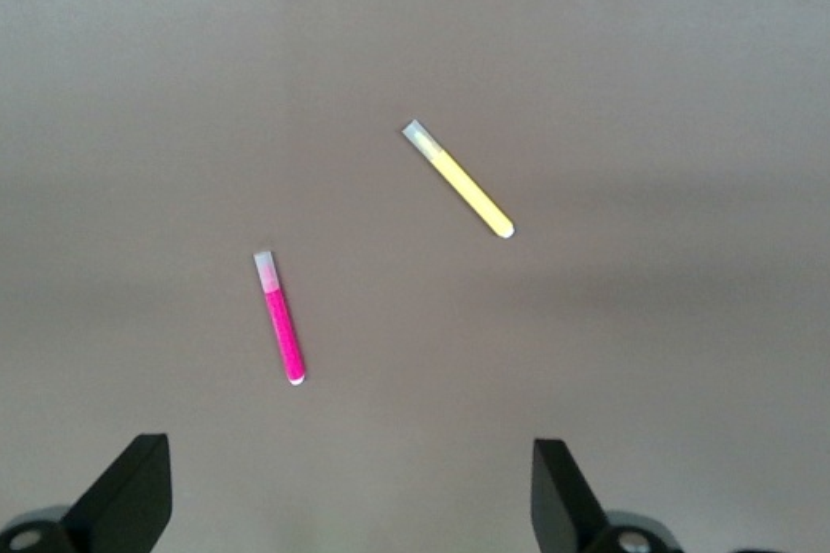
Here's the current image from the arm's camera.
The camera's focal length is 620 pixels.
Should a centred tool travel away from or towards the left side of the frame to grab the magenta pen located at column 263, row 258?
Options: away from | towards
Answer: towards
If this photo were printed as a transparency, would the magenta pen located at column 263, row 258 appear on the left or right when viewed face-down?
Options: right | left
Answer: right
